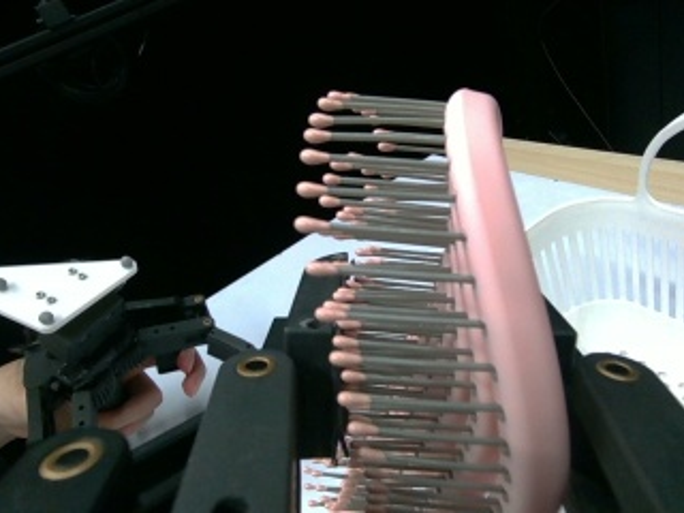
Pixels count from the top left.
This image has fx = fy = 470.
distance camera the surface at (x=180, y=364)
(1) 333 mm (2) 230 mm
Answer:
1
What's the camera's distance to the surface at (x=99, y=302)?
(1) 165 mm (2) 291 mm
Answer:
2
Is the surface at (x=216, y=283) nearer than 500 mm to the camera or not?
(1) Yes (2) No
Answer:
2
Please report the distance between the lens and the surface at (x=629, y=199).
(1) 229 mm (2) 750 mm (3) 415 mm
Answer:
1
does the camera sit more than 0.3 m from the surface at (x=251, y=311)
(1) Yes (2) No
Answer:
1
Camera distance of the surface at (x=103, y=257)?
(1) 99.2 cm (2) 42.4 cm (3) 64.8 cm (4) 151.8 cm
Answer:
1
